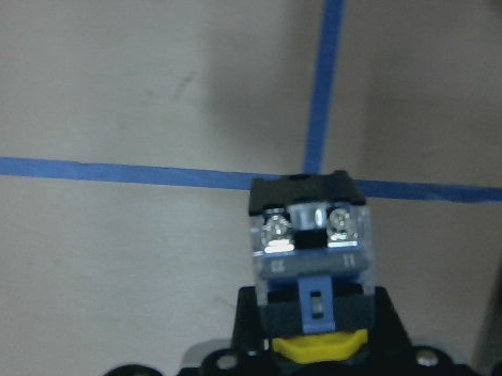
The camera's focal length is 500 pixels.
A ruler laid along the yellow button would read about 2.3 cm.
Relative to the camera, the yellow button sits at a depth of 12.6 cm.
